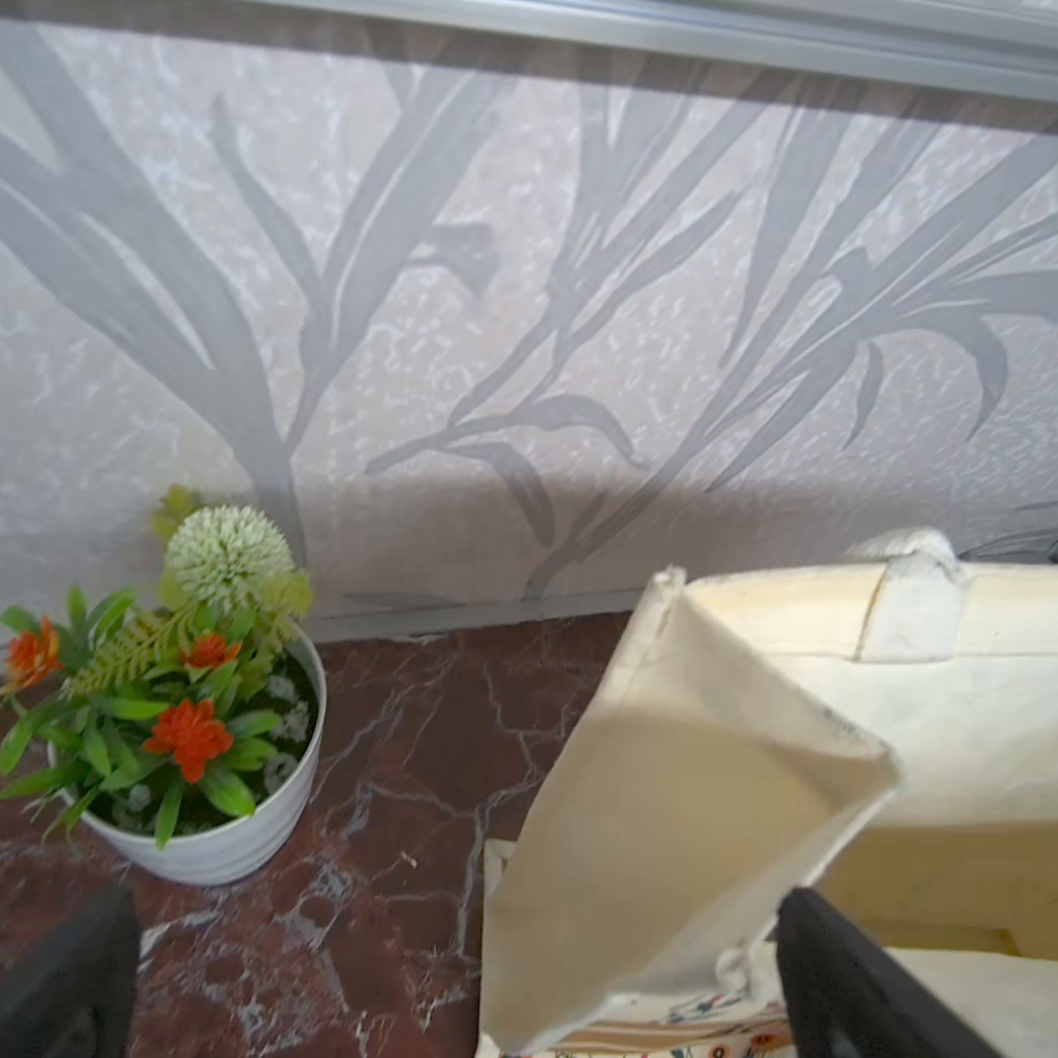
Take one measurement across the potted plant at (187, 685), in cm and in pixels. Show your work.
Physical span ≈ 15.5 cm
Opposite edges: (8, 658), (324, 706)
Span in pixels = √((324 - 8)² + (706 - 658)²) = 320 px
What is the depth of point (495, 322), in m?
0.396
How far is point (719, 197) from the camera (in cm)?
37.1
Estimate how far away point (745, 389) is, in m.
0.477
